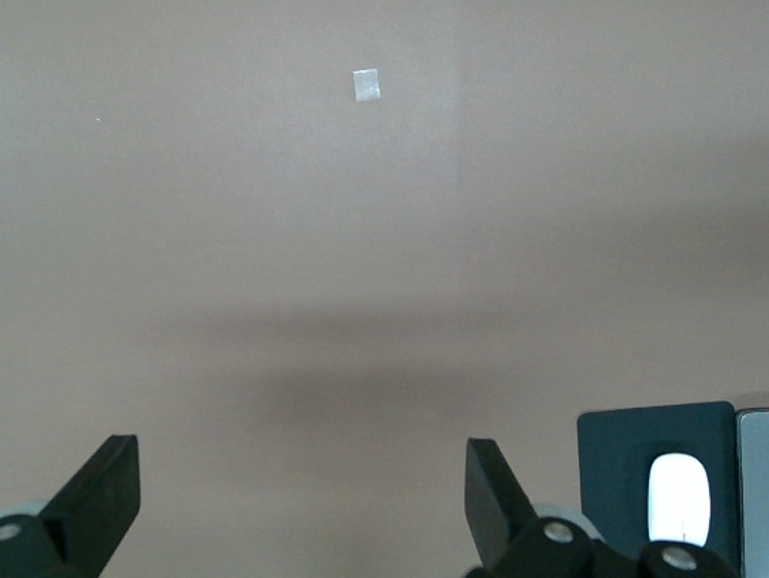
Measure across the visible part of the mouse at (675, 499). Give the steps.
Physical size ~ 6.0 cm
Endpoints: (648, 499), (709, 499)
Size in the image = 709 - 648 = 61 px
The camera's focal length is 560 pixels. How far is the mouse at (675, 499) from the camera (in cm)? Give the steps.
Depth = focal length * physical size / size in the image = 560 * 6.0 / 61 = 55.1 cm
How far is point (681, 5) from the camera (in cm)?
53.6
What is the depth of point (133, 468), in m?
0.150
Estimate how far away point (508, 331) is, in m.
0.577
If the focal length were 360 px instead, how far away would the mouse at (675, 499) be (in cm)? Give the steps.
Depth = focal length * physical size / size in the image = 360 * 6.0 / 61 = 35.4 cm
